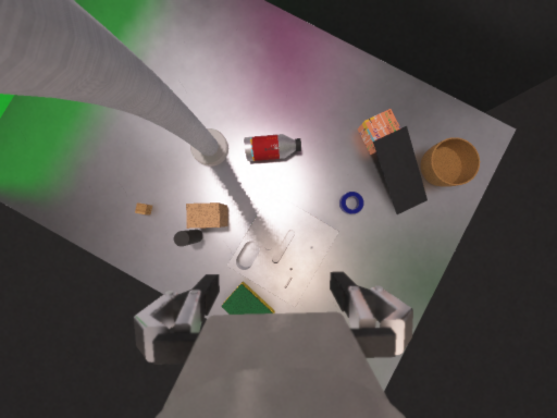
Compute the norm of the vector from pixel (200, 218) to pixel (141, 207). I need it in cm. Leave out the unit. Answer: 17.1
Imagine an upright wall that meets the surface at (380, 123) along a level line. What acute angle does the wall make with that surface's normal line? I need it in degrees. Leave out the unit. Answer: 0
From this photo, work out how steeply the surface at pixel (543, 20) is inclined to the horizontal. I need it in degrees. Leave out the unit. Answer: 90
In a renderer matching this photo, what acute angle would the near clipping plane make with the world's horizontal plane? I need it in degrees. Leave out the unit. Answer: 3
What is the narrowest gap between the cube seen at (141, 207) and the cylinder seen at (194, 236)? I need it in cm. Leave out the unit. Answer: 10.9
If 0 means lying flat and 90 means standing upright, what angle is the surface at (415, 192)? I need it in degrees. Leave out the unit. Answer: 17
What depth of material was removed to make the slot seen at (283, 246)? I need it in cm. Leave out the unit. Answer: 1.2
